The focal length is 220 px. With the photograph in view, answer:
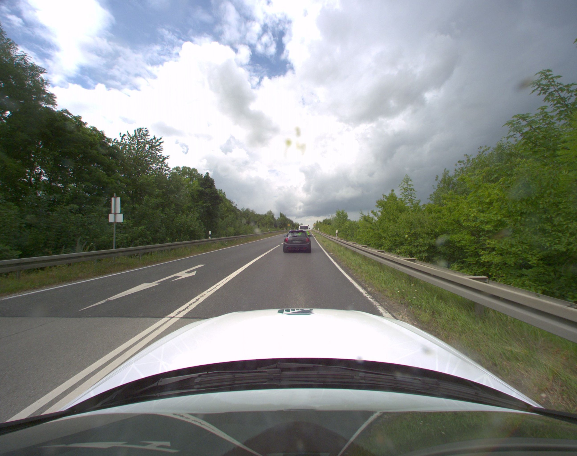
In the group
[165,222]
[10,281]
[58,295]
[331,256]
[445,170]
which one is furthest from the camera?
[165,222]

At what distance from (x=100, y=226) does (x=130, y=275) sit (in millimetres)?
5198

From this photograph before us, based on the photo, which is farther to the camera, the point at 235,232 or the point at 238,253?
the point at 235,232

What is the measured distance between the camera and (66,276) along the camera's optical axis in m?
6.71

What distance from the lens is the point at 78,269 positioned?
24.2 ft

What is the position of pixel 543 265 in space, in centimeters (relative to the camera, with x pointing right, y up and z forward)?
(490, -74, 421)

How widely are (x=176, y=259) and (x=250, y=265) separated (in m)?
4.31

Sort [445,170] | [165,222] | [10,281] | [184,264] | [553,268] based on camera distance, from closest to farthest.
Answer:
[553,268] < [10,281] < [184,264] < [445,170] < [165,222]

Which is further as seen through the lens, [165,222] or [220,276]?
[165,222]

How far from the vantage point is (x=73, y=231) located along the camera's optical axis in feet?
29.0

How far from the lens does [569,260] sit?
319cm

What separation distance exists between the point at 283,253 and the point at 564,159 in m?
11.1

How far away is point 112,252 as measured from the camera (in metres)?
8.35

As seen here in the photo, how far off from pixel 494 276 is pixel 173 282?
8331 mm

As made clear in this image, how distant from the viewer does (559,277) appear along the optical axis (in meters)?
3.67

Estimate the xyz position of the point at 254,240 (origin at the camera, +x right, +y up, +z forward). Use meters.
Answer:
(-4.68, -1.61, 26.23)

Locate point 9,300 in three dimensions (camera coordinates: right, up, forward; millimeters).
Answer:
(-6222, -1595, 4742)

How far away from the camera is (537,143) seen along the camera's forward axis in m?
4.03

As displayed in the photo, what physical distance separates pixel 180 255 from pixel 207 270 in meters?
4.91

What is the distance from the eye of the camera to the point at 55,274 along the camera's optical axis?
266 inches

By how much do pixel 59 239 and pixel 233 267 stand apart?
7348 mm

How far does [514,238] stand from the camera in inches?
139

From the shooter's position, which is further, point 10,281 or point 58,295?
point 10,281
